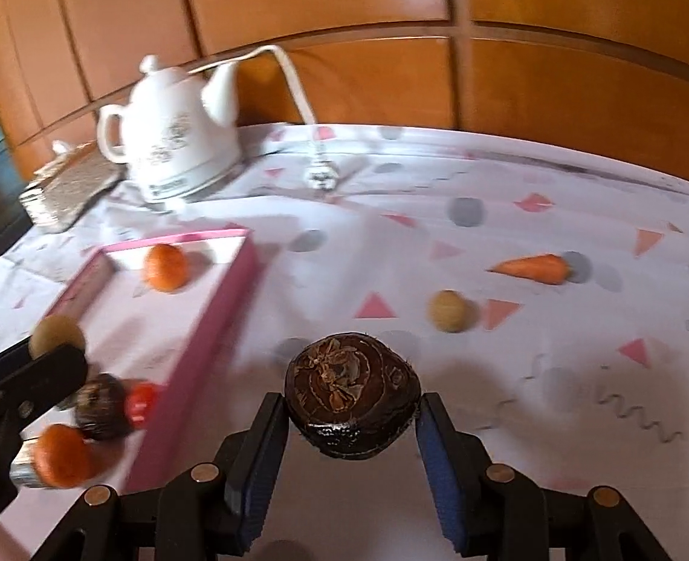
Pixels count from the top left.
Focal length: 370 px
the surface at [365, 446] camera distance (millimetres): 102
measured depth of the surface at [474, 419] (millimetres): 176
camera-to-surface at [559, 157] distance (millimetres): 351
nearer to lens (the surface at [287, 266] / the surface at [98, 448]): surface at [98, 448]
